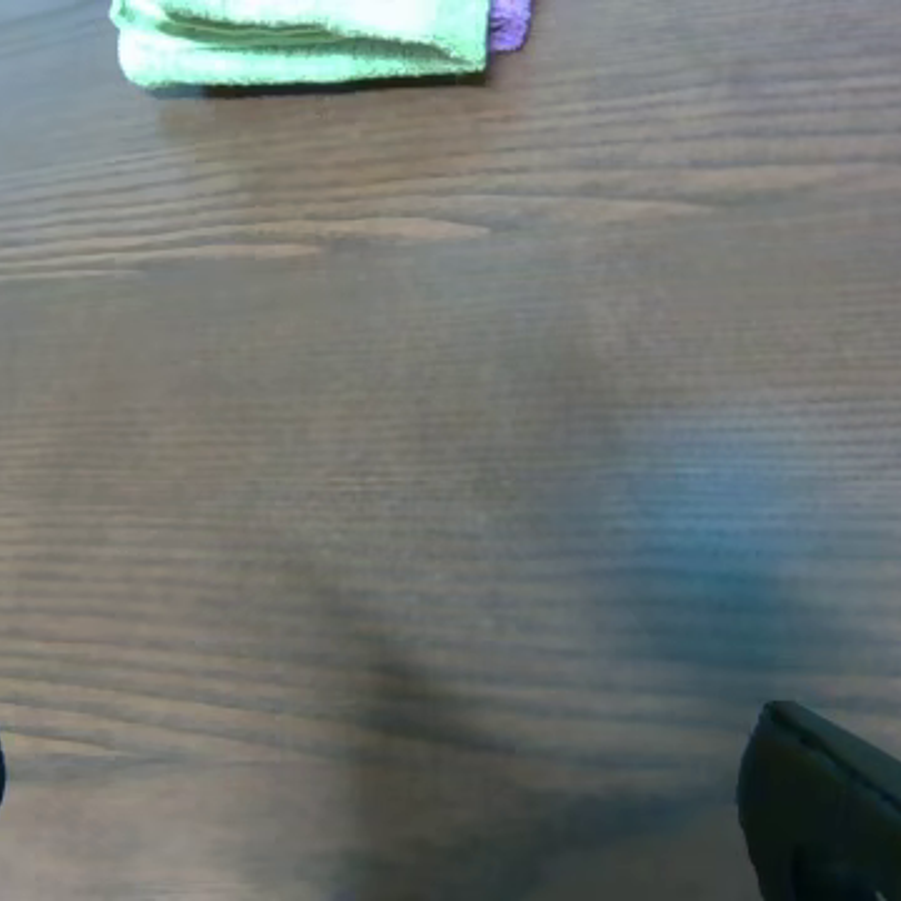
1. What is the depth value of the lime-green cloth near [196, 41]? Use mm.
The distance between the lens and the lime-green cloth near [196, 41] is 343 mm.
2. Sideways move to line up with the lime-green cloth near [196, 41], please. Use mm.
Seen from the wrist camera, the lime-green cloth near [196, 41] is offset from the fingertips by 70 mm to the left.
